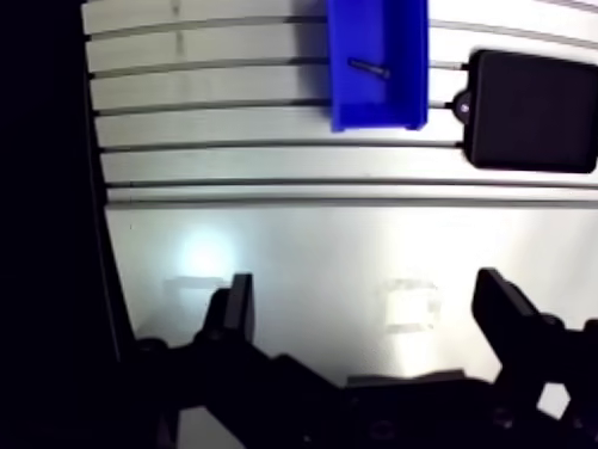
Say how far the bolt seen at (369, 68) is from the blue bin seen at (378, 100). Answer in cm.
Close to 4.2 centimeters.
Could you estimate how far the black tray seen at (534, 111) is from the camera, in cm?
I'd say 52.0 centimeters.
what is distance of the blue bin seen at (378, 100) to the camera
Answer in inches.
It's roughly 20.7 inches from the lens.
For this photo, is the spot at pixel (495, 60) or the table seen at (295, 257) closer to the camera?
The spot at pixel (495, 60) is nearer.
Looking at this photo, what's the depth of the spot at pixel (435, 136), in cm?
Close to 54.5 centimeters.
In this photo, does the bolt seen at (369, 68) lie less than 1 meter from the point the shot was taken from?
yes
